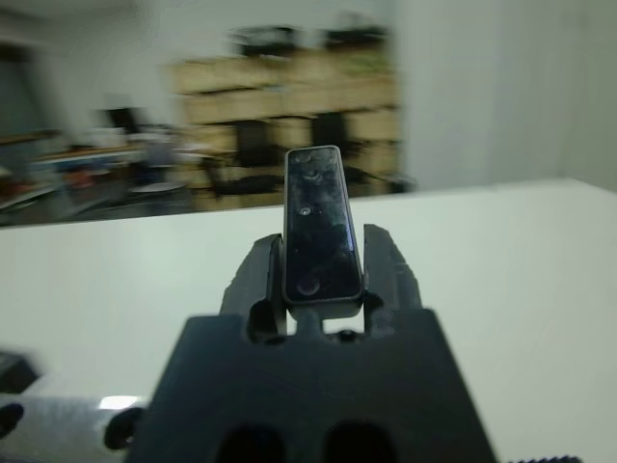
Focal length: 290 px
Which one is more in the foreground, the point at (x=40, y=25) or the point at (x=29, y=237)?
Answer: The point at (x=29, y=237).
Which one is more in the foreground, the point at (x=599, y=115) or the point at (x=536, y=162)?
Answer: The point at (x=599, y=115).
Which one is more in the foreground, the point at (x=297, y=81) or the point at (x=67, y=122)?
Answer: The point at (x=297, y=81).
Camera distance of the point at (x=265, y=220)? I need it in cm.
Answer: Approx. 53 centimetres.
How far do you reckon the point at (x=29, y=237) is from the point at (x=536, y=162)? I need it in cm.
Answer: Approx. 291 centimetres.
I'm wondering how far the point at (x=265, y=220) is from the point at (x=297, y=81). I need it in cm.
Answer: Approx. 227 centimetres.
